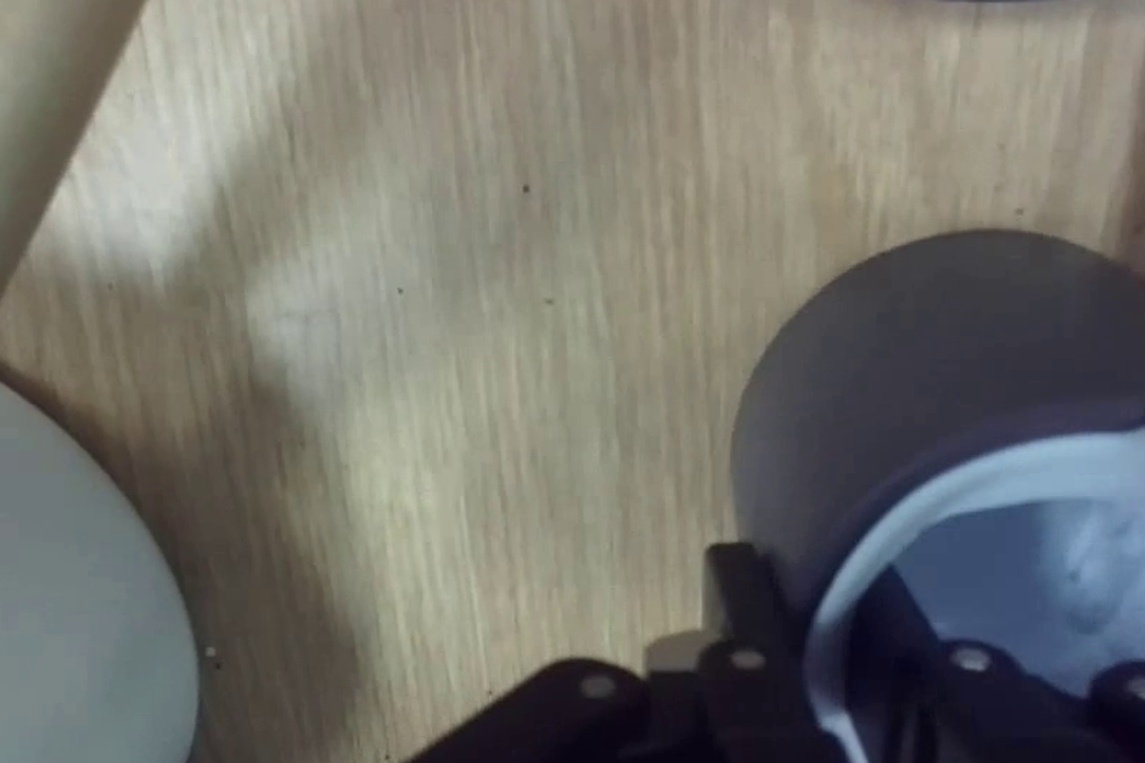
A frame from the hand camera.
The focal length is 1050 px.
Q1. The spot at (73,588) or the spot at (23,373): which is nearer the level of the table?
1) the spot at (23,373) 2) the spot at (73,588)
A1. 1

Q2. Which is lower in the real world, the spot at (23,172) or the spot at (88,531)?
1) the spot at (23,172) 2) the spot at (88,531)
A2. 2

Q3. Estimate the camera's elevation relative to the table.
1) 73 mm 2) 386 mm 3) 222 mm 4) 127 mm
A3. 3

